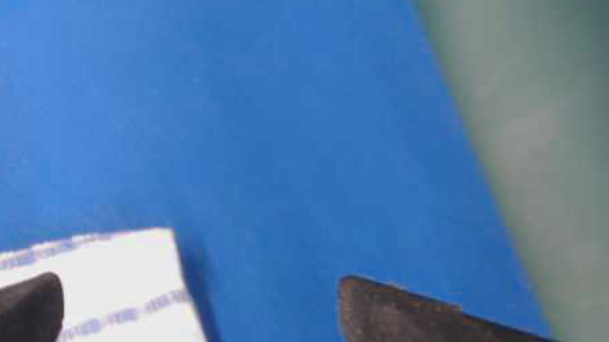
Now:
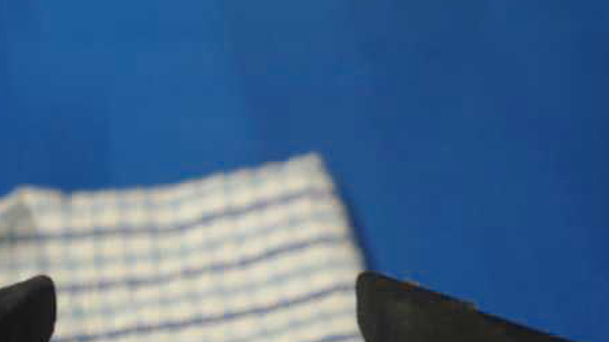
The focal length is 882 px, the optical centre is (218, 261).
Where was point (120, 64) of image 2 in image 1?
out of view
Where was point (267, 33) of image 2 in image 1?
out of view
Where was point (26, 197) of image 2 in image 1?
out of view
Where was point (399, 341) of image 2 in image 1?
on the gripper
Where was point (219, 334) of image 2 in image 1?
out of view
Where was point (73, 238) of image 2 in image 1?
out of view
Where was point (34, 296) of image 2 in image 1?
on the gripper
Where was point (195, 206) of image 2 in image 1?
out of view
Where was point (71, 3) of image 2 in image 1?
out of view
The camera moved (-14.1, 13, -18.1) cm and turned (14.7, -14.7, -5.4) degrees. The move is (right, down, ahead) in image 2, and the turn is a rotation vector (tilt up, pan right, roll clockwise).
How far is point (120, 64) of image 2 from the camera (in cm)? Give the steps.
Same point in image 1: out of view, so can't triangulate
Estimated depth ≈ 49.7 cm
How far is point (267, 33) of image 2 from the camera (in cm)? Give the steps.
Same point in image 1: out of view, so can't triangulate
Estimated depth ≈ 51.7 cm
